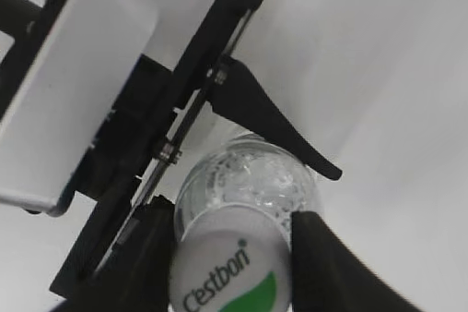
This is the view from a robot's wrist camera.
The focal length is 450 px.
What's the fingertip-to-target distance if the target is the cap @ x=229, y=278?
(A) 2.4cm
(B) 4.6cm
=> (A) 2.4cm
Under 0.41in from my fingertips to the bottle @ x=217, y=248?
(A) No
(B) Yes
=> (A) No
